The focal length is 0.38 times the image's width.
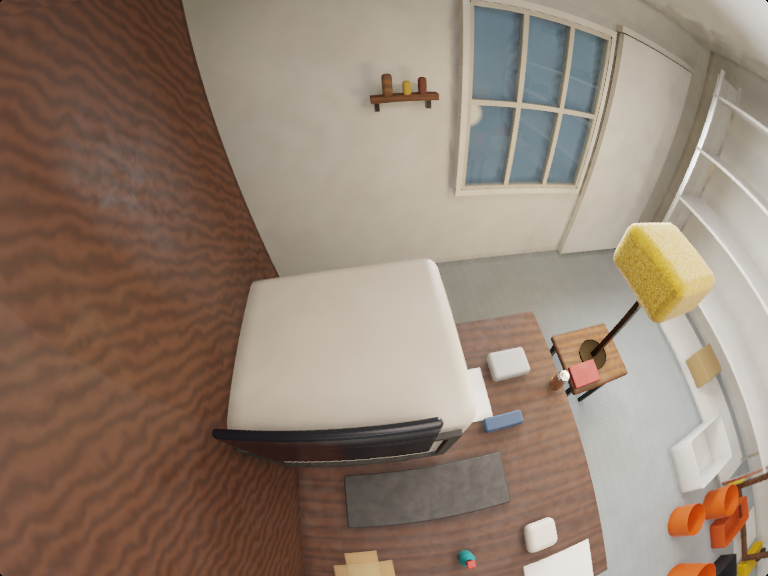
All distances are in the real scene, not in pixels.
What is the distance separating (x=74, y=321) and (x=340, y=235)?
213.2 cm

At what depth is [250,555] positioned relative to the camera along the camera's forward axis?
0.459 meters

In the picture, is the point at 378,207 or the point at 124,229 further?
the point at 378,207

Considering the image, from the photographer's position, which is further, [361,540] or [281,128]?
[281,128]

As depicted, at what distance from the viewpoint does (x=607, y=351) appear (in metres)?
1.343

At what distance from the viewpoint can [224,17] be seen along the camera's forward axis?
92.6 centimetres

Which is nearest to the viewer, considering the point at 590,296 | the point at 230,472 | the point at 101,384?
the point at 101,384

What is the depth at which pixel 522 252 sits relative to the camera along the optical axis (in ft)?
8.765

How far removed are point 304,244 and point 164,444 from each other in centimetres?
209.3

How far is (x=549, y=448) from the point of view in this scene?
93.3 cm

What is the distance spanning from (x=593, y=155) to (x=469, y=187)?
1.237m

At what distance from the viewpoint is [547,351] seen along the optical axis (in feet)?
4.010

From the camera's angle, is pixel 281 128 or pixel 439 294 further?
pixel 281 128

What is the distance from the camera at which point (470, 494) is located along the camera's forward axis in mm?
850

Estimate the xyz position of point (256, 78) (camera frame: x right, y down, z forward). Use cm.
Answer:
(-75.7, -124.3, 127.8)

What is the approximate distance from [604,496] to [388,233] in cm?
265.2

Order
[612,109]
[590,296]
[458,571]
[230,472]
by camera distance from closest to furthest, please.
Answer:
[230,472]
[458,571]
[612,109]
[590,296]

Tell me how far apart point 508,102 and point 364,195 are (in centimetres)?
121.4

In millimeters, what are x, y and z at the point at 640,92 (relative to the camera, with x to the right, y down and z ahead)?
(2032, -1548, 1243)

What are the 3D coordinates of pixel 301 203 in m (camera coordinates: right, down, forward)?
(-0.614, -0.629, 2.027)

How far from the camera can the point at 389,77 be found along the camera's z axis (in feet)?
4.203

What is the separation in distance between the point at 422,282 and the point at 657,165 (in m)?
3.001

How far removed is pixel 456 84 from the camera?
56.94 inches
